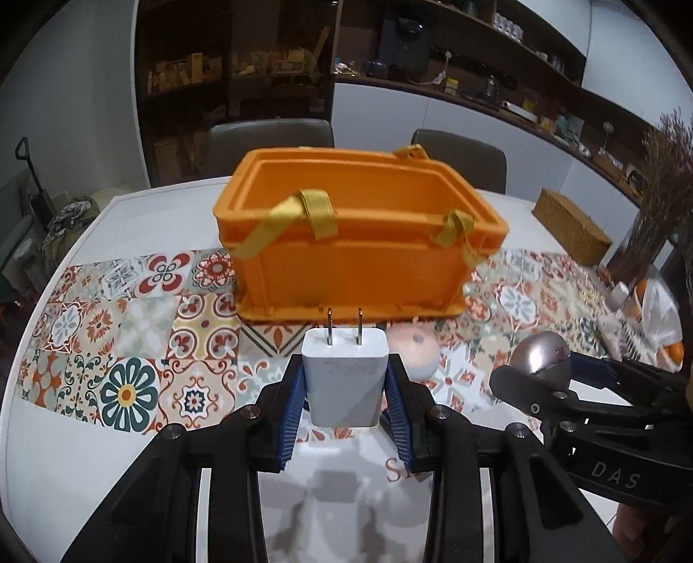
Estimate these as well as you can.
How far is the surface at (480,174) away from the surface at (357,391) in millimeters? Answer in JSON.
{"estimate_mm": 860}
distance from the surface at (356,372) to the surface at (190,328) in millimeters? Answer in JSON.
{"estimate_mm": 267}
What's the length of the vector from the surface at (507,110) to the surface at (206,266) in millimeters? Answer in JSON.
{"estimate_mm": 1733}
Depth estimate for the surface at (480,174), please. (in millimeters) Answer in JSON.
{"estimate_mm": 742}
